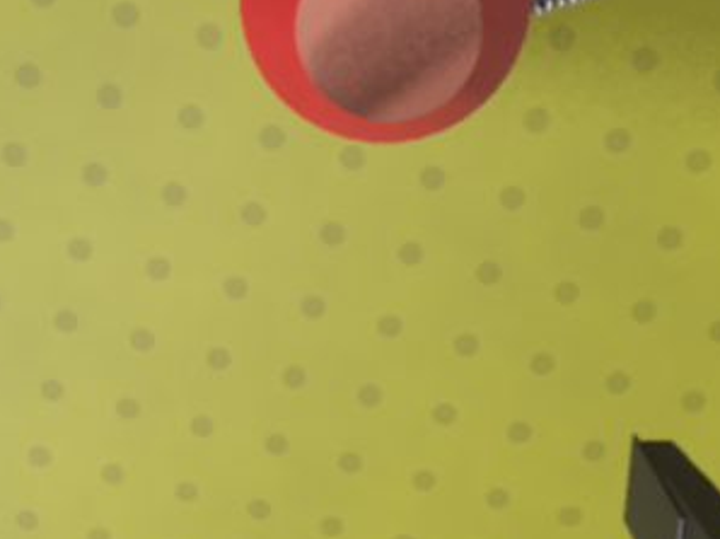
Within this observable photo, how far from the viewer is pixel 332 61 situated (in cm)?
16.8

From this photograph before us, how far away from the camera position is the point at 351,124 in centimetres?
20.9

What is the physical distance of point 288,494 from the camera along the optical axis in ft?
1.222

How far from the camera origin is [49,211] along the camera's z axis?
13.29 inches

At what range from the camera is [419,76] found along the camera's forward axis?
16.9cm

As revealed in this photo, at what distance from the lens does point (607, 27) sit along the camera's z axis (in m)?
0.316

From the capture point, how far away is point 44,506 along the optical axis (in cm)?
37.5

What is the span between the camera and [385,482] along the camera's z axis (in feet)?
1.215
